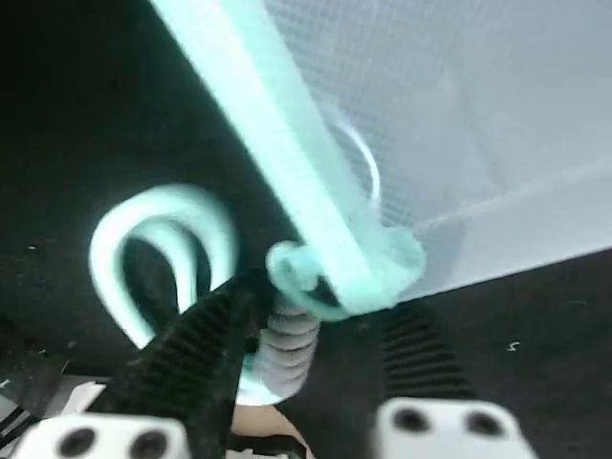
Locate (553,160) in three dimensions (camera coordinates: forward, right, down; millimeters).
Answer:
(97, 56, -14)

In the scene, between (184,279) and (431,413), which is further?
(184,279)

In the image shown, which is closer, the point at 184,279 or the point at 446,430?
the point at 446,430

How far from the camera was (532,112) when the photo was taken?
9.1 cm

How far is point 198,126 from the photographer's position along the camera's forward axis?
0.327ft

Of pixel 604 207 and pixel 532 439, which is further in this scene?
pixel 532 439

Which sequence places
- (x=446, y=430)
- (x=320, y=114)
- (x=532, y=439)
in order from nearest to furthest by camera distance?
(x=446, y=430), (x=320, y=114), (x=532, y=439)

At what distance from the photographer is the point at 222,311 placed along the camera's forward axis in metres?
0.108

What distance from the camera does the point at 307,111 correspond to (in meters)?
0.092

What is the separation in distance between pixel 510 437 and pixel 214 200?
82mm

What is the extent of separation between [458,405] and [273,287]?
2.29 inches

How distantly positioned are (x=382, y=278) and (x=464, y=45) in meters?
0.053

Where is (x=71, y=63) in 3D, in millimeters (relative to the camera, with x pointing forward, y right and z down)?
(93, -49, -34)

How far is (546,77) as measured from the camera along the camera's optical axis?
3.40 inches

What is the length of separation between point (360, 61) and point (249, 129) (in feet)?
0.089

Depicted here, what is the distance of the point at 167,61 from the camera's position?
0.091 meters

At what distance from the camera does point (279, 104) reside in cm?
8.6

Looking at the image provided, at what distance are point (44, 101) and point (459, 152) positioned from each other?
0.095 m

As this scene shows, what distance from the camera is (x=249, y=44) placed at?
81 mm

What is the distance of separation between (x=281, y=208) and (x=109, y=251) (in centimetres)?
5.2

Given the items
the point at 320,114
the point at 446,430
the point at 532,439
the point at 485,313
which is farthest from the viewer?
the point at 532,439

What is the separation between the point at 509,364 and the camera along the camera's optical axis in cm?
14.3

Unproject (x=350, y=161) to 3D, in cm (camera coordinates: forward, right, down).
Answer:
(10.4, 1.2, -1.5)
